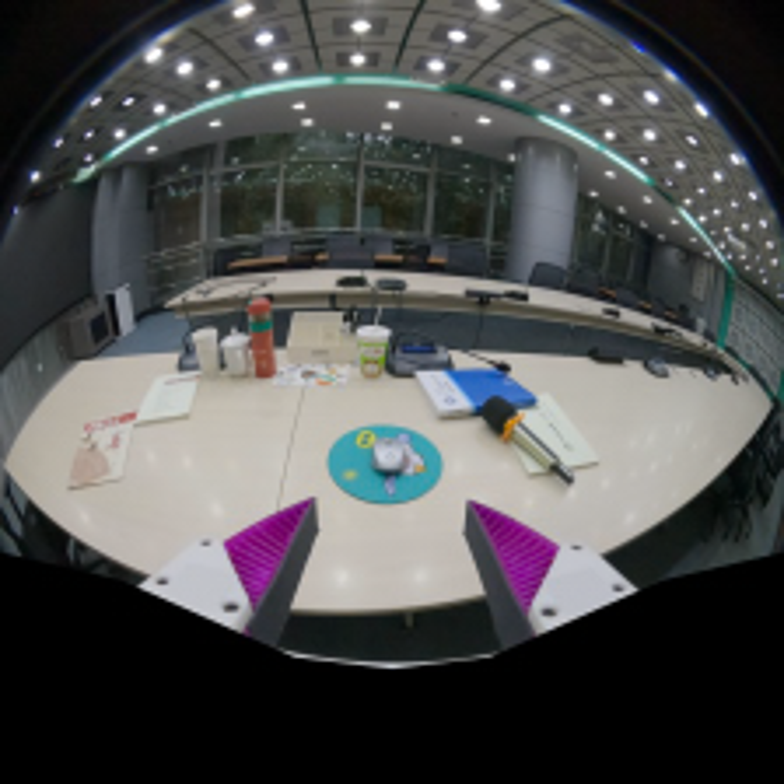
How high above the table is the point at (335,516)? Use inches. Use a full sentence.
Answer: The point at (335,516) is 0.0 inches above the table.
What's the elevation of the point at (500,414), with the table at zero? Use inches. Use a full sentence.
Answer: Relative to the table, the height of the point at (500,414) is 2.3 inches.
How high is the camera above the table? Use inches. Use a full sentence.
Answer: The lens's height over the table is 16.4 inches.
